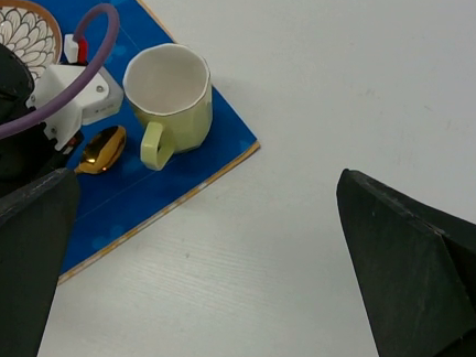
Prompt: So is the yellow cup at (x=169, y=101) left of the fingers, or right of them?
Response: Left.

Prompt: Question for the scene: gripper goes 20 cm ahead in its facing direction — is the yellow cup at (x=169, y=101) still beyond it? True or false?
Response: True.

